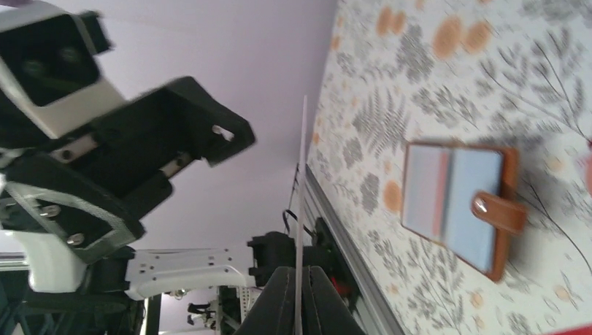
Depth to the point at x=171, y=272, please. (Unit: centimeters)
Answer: 47.3
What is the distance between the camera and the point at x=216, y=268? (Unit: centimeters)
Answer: 48.1
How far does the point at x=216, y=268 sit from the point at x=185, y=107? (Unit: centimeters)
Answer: 33.6
